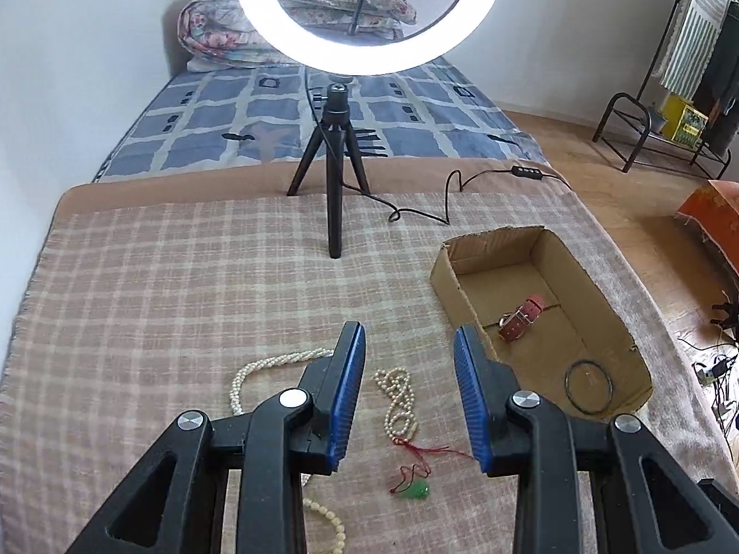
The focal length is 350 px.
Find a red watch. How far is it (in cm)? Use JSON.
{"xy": [521, 321], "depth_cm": 34.3}
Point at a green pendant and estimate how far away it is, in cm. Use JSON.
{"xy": [415, 489], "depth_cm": 24.8}
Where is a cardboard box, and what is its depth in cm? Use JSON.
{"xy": [451, 285], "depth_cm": 35.2}
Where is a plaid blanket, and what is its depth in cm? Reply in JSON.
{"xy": [182, 285], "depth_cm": 34.4}
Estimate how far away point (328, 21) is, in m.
0.87
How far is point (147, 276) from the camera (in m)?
0.34
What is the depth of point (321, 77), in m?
0.89
